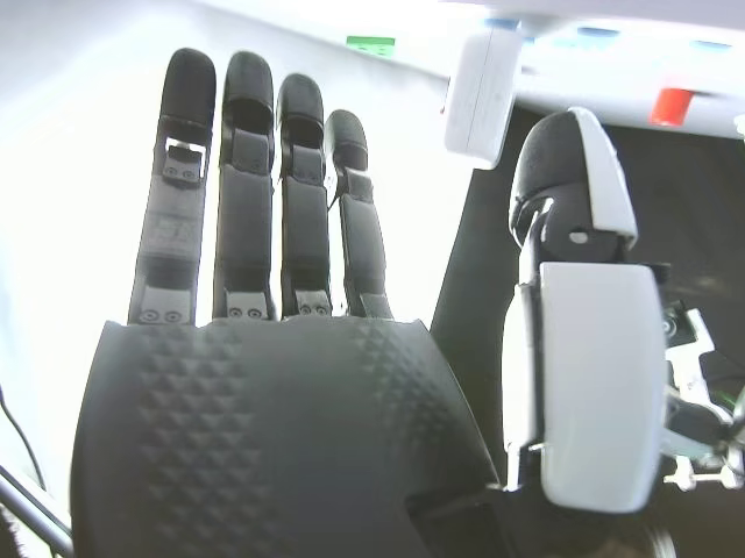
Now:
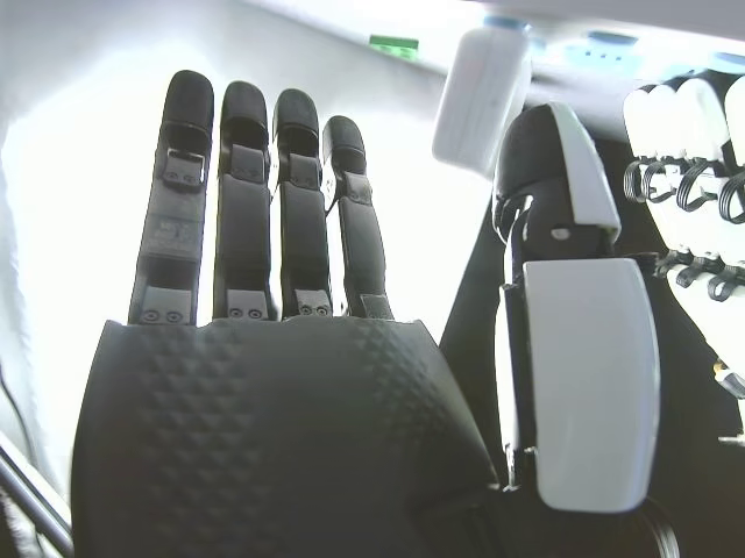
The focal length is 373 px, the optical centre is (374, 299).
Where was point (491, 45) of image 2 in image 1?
[492, 43]
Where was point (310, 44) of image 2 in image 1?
[288, 46]
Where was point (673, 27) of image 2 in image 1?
[655, 21]
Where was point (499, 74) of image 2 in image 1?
[501, 70]
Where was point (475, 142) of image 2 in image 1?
[483, 133]
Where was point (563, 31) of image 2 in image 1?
[556, 28]
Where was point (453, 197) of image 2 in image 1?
[435, 188]
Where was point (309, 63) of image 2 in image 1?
[289, 65]
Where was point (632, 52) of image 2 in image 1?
[616, 44]
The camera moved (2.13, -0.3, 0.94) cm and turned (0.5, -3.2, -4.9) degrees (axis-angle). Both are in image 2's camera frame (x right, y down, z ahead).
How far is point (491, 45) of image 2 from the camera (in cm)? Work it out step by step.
Match in image 1: (492, 43)
Lens distortion: too large to triangulate
Depth by eye ≈ 13.8 cm
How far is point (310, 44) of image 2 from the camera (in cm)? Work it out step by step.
Match in image 1: (288, 46)
Lens distortion: too large to triangulate
Depth by eye ≈ 38.4 cm
